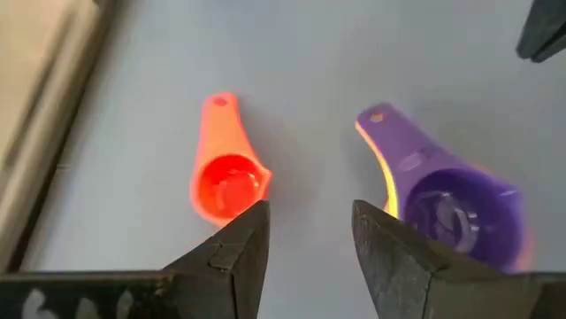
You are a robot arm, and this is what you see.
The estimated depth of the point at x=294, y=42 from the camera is thirty centimetres.
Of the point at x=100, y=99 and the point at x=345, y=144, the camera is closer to the point at x=345, y=144.
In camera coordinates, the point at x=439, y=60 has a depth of twenty-seven centimetres.
